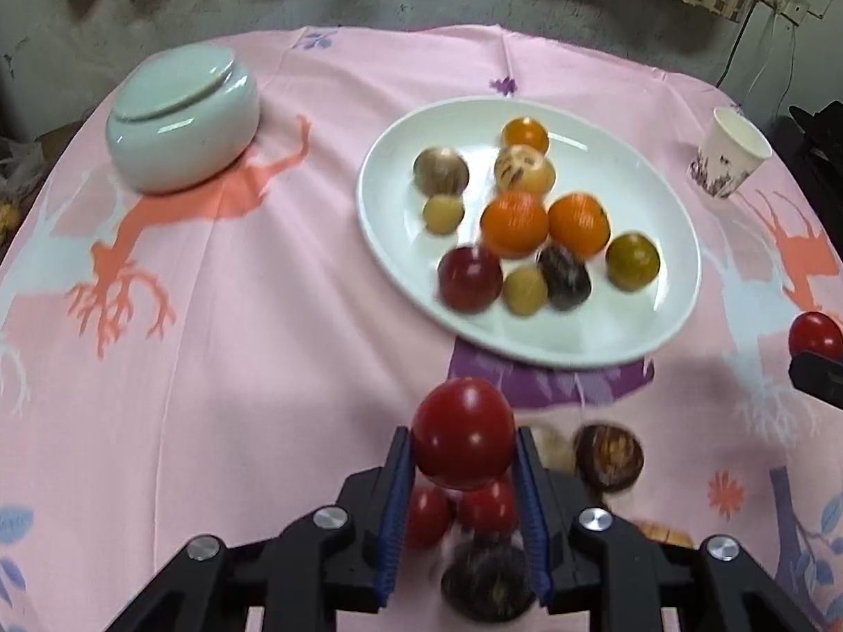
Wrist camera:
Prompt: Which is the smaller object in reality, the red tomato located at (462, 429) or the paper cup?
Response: red tomato

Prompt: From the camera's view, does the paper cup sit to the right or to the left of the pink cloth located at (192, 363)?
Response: right

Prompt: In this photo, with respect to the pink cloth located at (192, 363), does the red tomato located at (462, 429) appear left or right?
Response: right

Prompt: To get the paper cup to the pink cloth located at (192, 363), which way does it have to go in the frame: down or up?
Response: down

